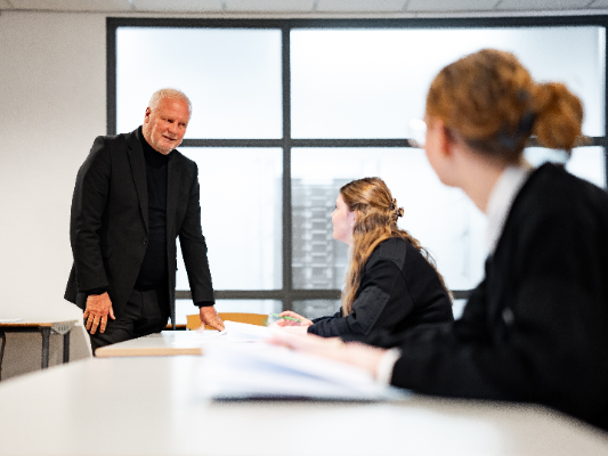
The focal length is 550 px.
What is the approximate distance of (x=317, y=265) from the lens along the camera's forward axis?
438 cm

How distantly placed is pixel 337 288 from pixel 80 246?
262 centimetres

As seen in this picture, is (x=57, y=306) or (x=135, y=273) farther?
(x=57, y=306)

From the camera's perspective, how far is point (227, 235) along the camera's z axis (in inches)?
173

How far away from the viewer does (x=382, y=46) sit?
4.50m

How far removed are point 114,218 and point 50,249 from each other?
7.87ft

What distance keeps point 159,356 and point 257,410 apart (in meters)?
0.68

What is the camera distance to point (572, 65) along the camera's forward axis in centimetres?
454

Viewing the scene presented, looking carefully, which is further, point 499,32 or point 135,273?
point 499,32

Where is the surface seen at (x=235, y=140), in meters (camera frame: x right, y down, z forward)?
(-0.54, -0.69, 4.33)

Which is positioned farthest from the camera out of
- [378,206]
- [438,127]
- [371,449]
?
[378,206]

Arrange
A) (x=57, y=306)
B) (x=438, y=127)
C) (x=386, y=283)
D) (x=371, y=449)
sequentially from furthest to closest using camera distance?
(x=57, y=306)
(x=386, y=283)
(x=438, y=127)
(x=371, y=449)

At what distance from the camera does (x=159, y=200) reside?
2261 millimetres

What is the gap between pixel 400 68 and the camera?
178 inches

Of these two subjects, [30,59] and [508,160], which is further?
[30,59]

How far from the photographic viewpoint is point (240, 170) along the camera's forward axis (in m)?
4.39

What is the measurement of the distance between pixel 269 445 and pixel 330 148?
4.02 metres

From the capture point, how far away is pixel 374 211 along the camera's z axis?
6.52 feet

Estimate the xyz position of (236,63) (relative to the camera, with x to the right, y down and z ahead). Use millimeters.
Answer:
(-545, -1334, 4433)

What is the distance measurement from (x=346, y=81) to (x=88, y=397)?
409 cm

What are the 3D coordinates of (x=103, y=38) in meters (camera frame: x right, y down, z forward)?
(-1.58, -1.50, 4.29)

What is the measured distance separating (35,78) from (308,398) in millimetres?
4387

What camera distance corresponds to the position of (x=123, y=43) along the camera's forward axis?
4.34 metres
